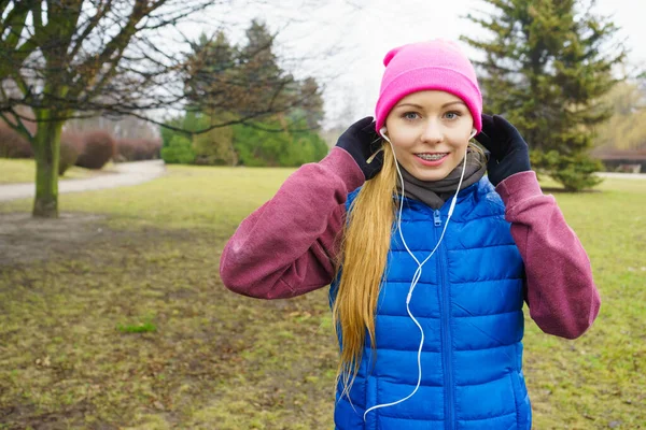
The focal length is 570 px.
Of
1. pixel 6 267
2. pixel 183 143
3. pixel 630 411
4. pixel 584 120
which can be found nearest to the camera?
pixel 630 411

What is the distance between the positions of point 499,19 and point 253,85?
565 inches

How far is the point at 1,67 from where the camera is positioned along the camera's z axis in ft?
18.9

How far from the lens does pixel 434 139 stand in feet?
4.75

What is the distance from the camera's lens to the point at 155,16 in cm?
541

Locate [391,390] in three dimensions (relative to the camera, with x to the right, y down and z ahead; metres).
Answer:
(0.18, 0.46, 1.51)

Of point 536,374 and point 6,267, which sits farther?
point 6,267

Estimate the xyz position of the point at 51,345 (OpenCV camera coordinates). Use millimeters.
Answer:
(-1941, 934, 4078)

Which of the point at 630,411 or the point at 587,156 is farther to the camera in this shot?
the point at 587,156

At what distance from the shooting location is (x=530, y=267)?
4.63 ft

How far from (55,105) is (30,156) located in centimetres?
2285

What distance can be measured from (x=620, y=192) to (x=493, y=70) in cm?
599

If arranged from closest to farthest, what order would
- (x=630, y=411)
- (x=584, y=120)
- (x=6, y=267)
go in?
(x=630, y=411) → (x=6, y=267) → (x=584, y=120)

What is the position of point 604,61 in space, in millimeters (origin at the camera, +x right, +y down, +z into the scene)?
(8981, -4894, 18219)

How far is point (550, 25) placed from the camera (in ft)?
57.1

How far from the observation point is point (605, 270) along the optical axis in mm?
6742

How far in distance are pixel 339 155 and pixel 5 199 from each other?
44.6 feet

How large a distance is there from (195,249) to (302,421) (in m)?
4.83

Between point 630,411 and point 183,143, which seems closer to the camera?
point 630,411

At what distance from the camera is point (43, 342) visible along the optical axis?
413 cm

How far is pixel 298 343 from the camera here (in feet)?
14.3

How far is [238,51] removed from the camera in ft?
23.0

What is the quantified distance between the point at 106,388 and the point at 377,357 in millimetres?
2491
